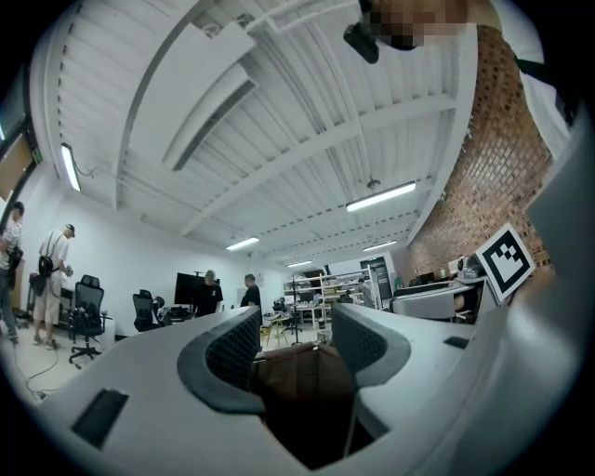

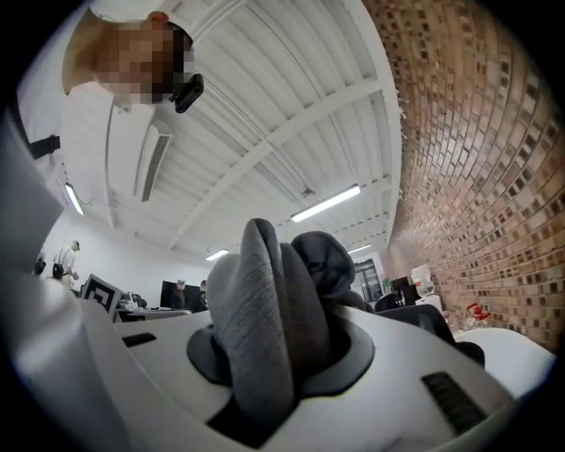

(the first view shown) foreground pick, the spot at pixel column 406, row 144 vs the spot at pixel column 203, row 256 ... the spot at pixel column 406, row 144
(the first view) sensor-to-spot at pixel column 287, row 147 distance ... 1.66 m
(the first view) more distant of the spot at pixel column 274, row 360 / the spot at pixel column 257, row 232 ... the spot at pixel column 257, row 232
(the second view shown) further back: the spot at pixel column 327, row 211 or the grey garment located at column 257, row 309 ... the spot at pixel column 327, row 211
